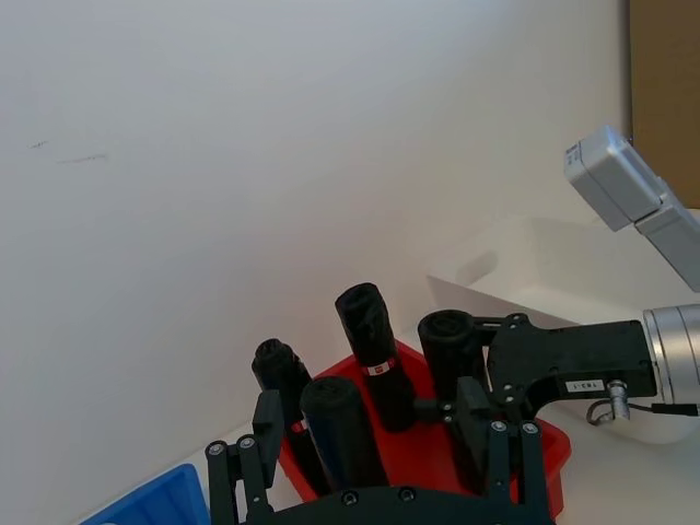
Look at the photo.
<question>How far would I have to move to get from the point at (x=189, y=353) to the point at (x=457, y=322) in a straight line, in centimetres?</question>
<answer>approx. 32.3 centimetres</answer>
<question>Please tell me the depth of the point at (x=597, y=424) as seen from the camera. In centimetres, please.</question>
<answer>approx. 36.0 centimetres</answer>
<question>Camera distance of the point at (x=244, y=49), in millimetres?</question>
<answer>approx. 461 millimetres</answer>
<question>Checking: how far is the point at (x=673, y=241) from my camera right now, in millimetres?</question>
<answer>approx. 237 millimetres</answer>
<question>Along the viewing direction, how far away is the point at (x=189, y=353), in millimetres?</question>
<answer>approx. 495 millimetres</answer>
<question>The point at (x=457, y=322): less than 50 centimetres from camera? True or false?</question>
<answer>true</answer>
